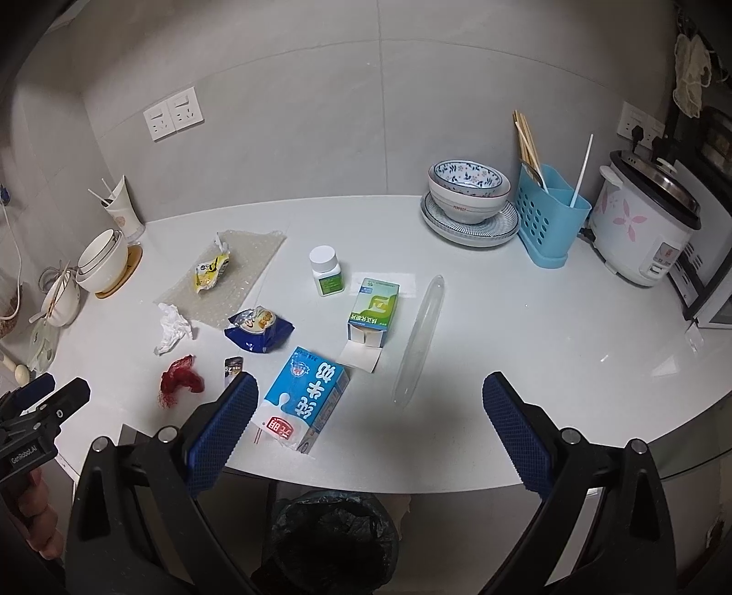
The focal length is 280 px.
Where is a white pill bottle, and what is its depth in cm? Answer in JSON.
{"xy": [326, 270], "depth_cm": 37.7}
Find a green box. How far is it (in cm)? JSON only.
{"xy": [375, 309], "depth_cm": 33.7}
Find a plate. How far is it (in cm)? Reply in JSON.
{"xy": [474, 235], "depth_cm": 42.2}
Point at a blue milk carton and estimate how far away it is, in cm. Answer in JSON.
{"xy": [307, 398], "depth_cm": 27.7}
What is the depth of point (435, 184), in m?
0.43
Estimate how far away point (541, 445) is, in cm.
6.1
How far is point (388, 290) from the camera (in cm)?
35.4
